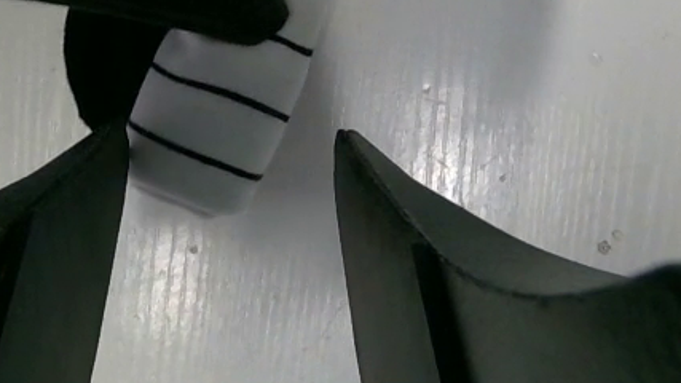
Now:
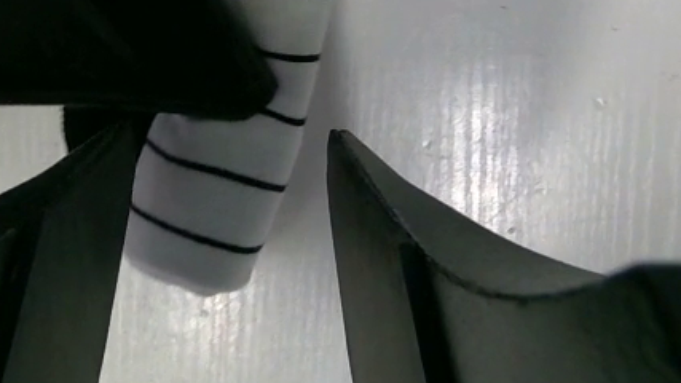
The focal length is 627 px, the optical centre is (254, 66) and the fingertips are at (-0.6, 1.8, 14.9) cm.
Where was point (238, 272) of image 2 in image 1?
[240, 195]
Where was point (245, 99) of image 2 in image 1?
[257, 23]
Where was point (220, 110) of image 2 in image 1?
[232, 32]
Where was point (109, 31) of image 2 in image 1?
out of view
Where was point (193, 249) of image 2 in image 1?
[196, 169]
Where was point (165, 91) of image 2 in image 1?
[180, 6]
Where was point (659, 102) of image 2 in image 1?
[651, 61]
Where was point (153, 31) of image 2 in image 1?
out of view
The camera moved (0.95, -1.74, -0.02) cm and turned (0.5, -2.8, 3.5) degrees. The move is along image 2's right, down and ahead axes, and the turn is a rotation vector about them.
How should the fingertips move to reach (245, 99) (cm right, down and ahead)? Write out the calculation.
In image 1: (257, 23)
Lens distortion: small
Corrected for the turn = (257, 23) rotated by (-0.5, 2.8, -3.5) degrees = (285, 27)
Parallax in y = 27 - 99 = -72 px
Pixels from centre = 27 - 66 = -39 px
Depth = (focal length * move down - pixels from centre * move ahead) / parallax = (627 * (-1.74) - (-39) * (-0.02)) / (-72) = (-1090.98 - 0.78) / (-72) = -1091.76 / (-72) = 15.2 cm
Right of the camera = (x - centre x) * depth / focal length = (245 - 254) * 15.2 / 627 = -0.2 cm
Down from the camera = (y - centre y) * depth / focal length = (99 - 66) * 15.2 / 627 = 0.8 cm
Offset = (right, down, depth) - fingertips = (-0.2, 0.8, 15.2) - (-0.6, 1.8, 14.9) = (0.4, -1.0, 0.3) cm
Between the fingers? maybe
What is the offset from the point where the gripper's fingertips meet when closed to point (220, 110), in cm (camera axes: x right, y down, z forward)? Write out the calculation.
In image 1: (232, 32)
Lens distortion: small
Corrected for the turn = (232, 32) rotated by (-0.5, 2.8, -3.5) degrees = (261, 38)
Parallax in y = 38 - 110 = -72 px
Pixels from centre = 38 - 66 = -28 px
Depth = (focal length * move down - pixels from centre * move ahead) / parallax = (627 * (-1.74) - (-28) * (-0.02)) / (-72) = (-1090.98 - 0.56) / (-72) = -1091.54 / (-72) = 15.2 cm
Right of the camera = (x - centre x) * depth / focal length = (220 - 254) * 15.2 / 627 = -0.8 cm
Down from the camera = (y - centre y) * depth / focal length = (110 - 66) * 15.2 / 627 = 1.1 cm
Offset = (right, down, depth) - fingertips = (-0.8, 1.1, 15.2) - (-0.6, 1.8, 14.9) = (-0.2, -0.7, 0.3) cm
Between the fingers? maybe
